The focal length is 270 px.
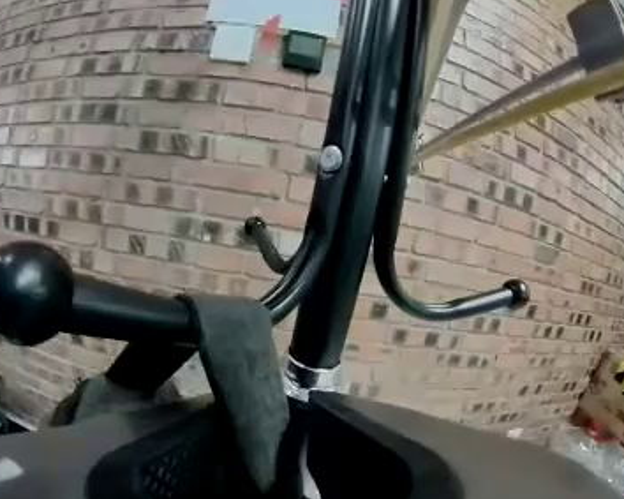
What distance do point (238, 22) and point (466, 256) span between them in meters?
0.781

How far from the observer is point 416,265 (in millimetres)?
632

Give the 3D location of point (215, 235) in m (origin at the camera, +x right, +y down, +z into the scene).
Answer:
(-0.212, -0.033, 0.564)

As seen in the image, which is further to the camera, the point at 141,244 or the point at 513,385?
the point at 513,385

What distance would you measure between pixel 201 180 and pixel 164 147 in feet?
0.381

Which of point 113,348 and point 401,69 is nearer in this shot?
point 401,69

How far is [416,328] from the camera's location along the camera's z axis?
0.665 metres

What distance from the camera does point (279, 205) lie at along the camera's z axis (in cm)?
56.9

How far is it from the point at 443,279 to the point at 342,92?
63.6cm

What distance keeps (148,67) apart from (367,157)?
25.69 inches

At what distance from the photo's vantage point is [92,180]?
0.503 m

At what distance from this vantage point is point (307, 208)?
57.7cm

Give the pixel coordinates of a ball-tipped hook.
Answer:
(22, 293)

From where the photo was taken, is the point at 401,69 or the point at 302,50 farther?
the point at 302,50

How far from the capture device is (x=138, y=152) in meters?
0.510

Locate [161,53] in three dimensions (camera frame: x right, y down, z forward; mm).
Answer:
(-330, -455, 477)

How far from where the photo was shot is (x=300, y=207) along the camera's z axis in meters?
0.575

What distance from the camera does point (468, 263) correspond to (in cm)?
65.2
